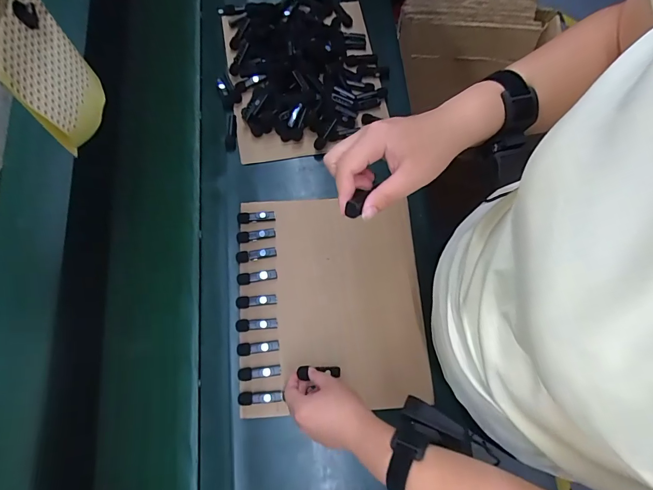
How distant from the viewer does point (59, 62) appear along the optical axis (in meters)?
0.31

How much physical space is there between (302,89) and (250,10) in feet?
0.69

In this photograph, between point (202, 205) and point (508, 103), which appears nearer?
point (508, 103)

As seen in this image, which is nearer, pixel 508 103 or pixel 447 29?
pixel 508 103

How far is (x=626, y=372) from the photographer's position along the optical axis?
0.624ft

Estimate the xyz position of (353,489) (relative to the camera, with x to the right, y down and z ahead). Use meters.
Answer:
(0.040, 0.364, 0.562)

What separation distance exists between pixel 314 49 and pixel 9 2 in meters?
0.54

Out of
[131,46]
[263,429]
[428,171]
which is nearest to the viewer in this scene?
[428,171]

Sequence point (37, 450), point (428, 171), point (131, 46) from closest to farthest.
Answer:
point (428, 171) → point (37, 450) → point (131, 46)

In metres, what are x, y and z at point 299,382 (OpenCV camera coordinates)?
(-0.037, 0.188, 0.513)

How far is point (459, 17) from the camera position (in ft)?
2.87

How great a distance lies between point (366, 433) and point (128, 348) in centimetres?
53.8

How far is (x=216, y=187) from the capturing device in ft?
2.26

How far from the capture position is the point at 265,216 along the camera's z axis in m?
0.65

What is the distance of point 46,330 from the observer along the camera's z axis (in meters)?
0.68

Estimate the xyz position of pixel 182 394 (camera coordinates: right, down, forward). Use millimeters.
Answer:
(-241, 251, 625)

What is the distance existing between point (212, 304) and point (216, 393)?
14.3cm

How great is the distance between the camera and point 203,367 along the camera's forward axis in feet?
2.00

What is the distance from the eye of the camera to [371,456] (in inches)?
15.69

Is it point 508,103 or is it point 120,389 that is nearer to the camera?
point 508,103

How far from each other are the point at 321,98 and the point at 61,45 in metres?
0.46

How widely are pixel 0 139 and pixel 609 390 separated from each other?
0.40 m

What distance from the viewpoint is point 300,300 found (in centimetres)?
61.1
